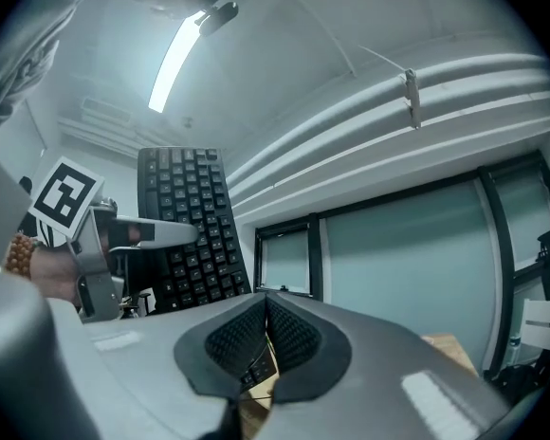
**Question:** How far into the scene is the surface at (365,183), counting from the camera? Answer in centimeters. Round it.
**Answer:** 96 cm

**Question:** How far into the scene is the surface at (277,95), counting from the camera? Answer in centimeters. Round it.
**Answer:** 147 cm

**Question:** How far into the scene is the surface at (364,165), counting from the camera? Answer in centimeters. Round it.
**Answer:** 99 cm

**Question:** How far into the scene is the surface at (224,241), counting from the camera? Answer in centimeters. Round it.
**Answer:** 20 cm

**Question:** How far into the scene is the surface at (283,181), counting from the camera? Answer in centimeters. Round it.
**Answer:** 137 cm

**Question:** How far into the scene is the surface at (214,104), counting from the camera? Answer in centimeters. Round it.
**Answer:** 153 cm

